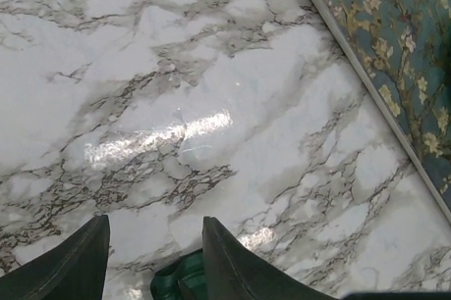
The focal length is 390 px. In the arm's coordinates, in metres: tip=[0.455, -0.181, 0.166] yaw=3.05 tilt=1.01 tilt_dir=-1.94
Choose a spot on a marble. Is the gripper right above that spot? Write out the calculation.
Marble: at (49, 83)
Spot straight below the gripper: (84, 217)
Offset right in the image ≈ -0.027 m
Offset up in the image ≈ 0.095 m
Image right, in the arm's axes = (cos(yaw), sin(yaw)) = (cos(3.05), sin(3.05)) = (-0.996, 0.091)
Image up, in the arm's axes = (-sin(yaw), cos(yaw)) = (-0.091, -0.996)
Move = offset right · image right + offset up · image up = -0.027 · (-0.996, 0.091) + 0.095 · (-0.091, -0.996) = (0.018, -0.097) m
New position = tip + move = (0.455, -0.181) + (0.018, -0.097) = (0.473, -0.278) m
Distance to move = √(0.018² + (-0.097)²) = 0.099 m
Lined up (within 0.02 m)? 0.099 ≥ 0.02, so no
